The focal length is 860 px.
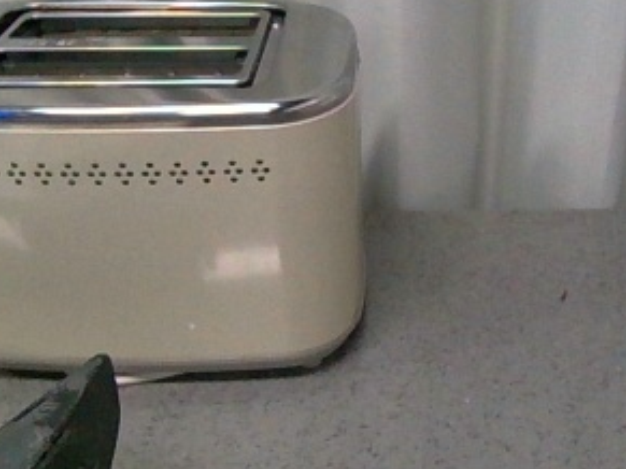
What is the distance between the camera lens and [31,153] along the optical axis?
42.8 centimetres

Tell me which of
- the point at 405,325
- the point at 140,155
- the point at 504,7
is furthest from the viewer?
the point at 504,7

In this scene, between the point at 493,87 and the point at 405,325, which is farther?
the point at 493,87

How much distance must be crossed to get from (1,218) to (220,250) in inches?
4.45

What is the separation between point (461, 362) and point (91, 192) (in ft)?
0.784

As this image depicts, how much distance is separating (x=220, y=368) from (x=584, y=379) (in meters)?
0.214

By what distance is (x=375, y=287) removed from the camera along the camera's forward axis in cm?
59.1

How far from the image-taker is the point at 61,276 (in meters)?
0.473

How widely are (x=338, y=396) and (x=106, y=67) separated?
0.225 metres

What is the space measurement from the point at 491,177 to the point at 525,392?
24.1 cm

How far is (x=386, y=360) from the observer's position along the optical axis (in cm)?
52.7

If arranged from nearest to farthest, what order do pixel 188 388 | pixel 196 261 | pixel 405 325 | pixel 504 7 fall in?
1. pixel 196 261
2. pixel 188 388
3. pixel 405 325
4. pixel 504 7

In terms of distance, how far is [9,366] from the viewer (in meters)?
0.520

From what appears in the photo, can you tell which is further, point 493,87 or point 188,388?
point 493,87

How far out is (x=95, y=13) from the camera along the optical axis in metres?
0.519

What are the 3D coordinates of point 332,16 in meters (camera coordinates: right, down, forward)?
(0.012, -0.132, 0.512)

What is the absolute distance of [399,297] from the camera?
22.82 inches

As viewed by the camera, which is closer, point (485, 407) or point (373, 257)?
point (485, 407)

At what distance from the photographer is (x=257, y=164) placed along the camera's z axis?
426 mm

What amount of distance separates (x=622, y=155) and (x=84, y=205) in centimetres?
40.8

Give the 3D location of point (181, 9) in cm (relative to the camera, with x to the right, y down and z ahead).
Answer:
(-7.9, -13.7, 52.2)

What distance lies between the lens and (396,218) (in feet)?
2.189

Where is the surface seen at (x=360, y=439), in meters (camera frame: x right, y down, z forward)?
(0.026, 0.112, 0.473)
